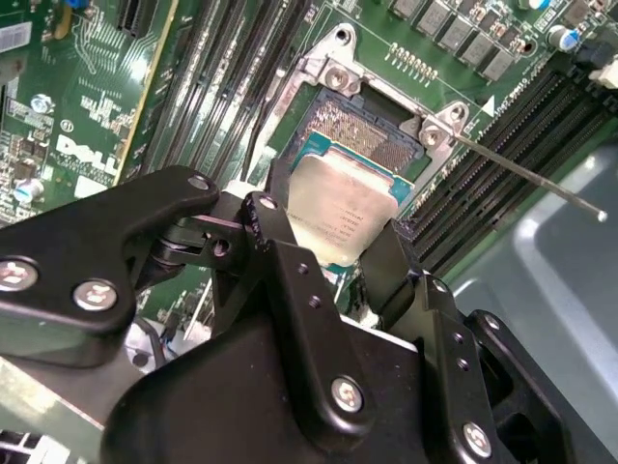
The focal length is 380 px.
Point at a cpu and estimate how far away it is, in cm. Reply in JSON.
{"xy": [342, 203], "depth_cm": 14.4}
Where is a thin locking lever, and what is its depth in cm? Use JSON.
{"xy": [528, 173], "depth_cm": 11.7}
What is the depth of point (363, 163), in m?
0.140
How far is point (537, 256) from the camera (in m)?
0.173
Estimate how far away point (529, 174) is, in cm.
11.7
